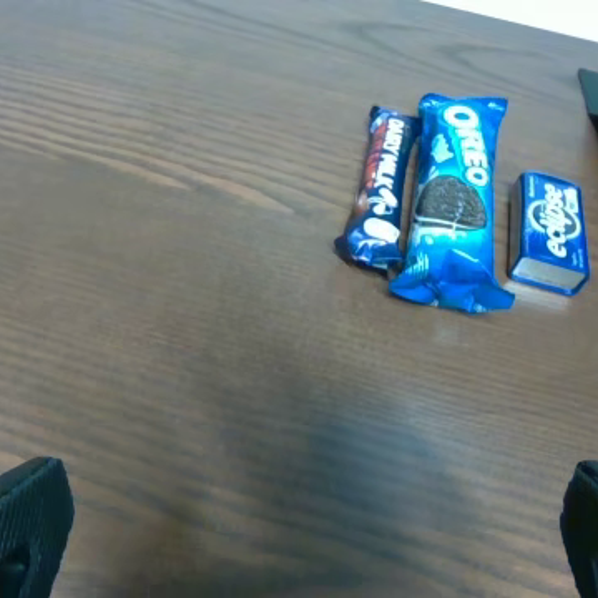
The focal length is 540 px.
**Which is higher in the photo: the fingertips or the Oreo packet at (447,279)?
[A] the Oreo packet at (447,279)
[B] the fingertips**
A

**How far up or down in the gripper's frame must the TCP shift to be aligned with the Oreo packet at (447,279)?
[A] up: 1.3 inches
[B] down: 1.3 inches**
B

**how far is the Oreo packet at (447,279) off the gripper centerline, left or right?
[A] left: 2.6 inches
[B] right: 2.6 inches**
B

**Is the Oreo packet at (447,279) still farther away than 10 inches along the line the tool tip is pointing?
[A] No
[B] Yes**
A

